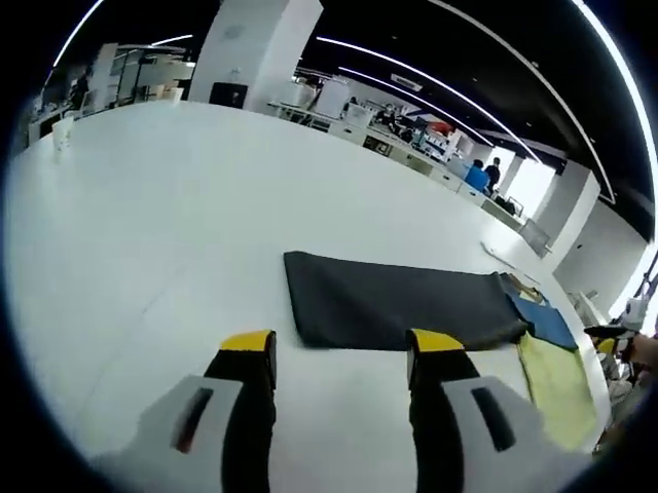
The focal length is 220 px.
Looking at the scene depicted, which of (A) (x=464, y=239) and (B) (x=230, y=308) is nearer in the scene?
(B) (x=230, y=308)

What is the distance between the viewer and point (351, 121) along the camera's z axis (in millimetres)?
1877

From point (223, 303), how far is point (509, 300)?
0.381 metres

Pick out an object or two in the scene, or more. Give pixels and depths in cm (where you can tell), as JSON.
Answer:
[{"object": "dark template", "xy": [406, 304], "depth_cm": 18.4}, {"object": "shirt", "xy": [550, 353]}]

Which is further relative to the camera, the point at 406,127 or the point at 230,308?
the point at 406,127

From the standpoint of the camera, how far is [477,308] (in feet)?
0.713

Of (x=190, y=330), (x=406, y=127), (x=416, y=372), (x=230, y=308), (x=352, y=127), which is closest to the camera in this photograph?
(x=416, y=372)

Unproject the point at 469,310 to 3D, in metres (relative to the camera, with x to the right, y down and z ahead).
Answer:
(0.150, 0.080, 0.208)

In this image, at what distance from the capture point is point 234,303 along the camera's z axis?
0.412ft

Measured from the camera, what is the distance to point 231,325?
11.3cm

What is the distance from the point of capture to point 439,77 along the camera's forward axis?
312.6cm

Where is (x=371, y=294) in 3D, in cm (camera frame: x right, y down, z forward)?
(2.8, 4.5, 18.0)

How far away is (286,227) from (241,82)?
88.65 inches

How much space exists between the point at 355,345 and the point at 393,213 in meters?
0.263

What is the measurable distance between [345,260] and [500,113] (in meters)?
5.223

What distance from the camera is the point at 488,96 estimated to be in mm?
2684

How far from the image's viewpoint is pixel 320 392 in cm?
9.9

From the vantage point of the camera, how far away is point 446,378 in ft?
0.205
